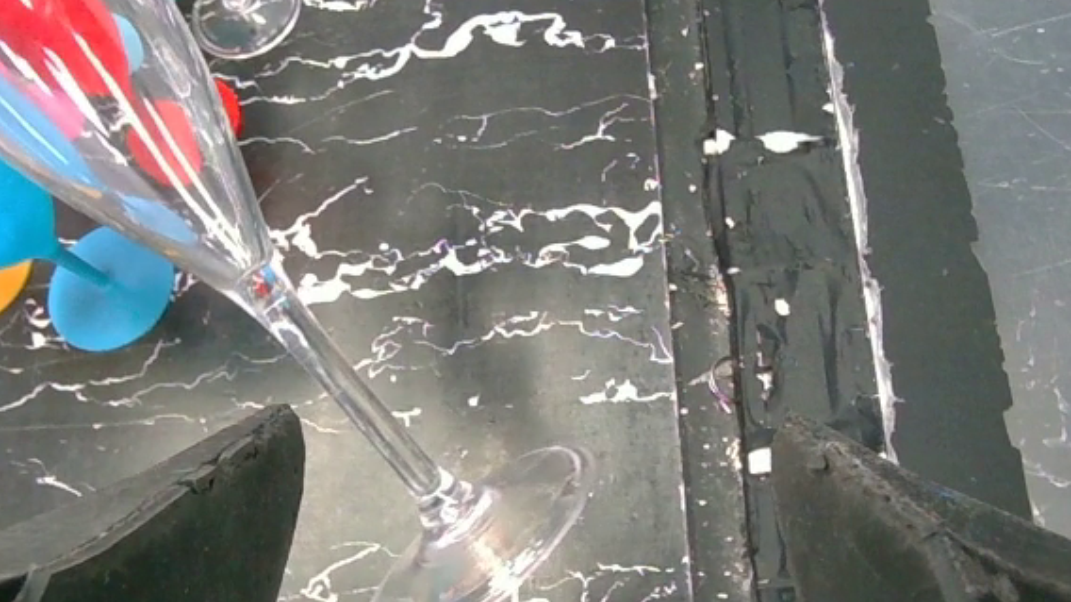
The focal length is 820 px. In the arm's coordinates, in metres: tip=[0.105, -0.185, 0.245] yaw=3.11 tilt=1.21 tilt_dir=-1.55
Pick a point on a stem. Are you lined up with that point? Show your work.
Stem: at (264, 295)
Spot straight below the gripper: (602, 533)
Gap right in the picture ≈ -0.065 m
Gap up in the picture ≈ 0.035 m
Picture right, in the arm's axes = (cos(yaw), sin(yaw)) = (cos(3.11), sin(3.11)) = (-1.000, 0.032)
Picture up, in the arm's axes = (-sin(yaw), cos(yaw)) = (-0.032, -1.000)
Move = gap right × picture right + gap up × picture up = -0.065 × (-1.000, 0.032) + 0.035 × (-0.032, -1.000) = (0.064, -0.037) m
New position = tip + move = (0.105, -0.185) + (0.064, -0.037) = (0.169, -0.222) m
Distance to move = √(0.064² + (-0.037)²) = 0.074 m
Lined up (within 0.02 m)? 0.074 ≥ 0.02, so no
